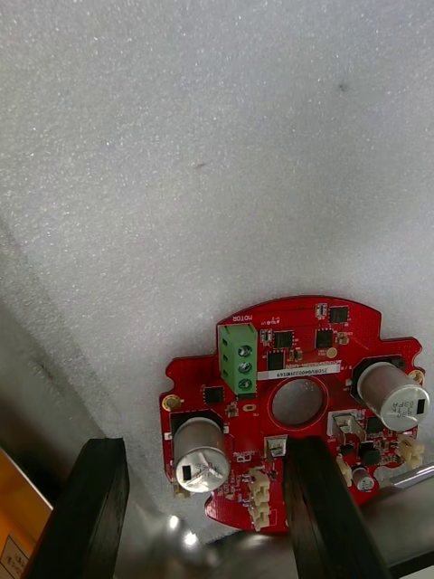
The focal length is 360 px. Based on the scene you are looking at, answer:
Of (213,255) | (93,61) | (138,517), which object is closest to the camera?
(93,61)

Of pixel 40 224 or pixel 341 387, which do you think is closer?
pixel 40 224

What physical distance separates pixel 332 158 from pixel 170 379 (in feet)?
0.269

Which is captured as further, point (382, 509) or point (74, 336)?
point (382, 509)

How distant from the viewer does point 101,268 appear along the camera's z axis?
9.9cm

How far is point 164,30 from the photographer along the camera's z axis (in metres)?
0.082

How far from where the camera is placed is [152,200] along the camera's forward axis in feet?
0.311

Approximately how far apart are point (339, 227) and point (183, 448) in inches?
3.12

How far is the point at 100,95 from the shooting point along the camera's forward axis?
0.278ft

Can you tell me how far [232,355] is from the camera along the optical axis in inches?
3.85

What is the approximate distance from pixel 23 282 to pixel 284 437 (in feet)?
0.314

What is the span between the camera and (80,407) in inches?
4.44

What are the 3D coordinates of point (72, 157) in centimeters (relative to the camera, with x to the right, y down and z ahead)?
(-3.4, -3.1, 8.9)

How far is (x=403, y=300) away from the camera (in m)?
0.117

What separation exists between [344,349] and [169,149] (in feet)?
0.269

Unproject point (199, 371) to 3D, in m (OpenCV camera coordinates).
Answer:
(-0.003, 0.028, 0.111)

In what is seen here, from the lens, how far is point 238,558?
14.0 centimetres
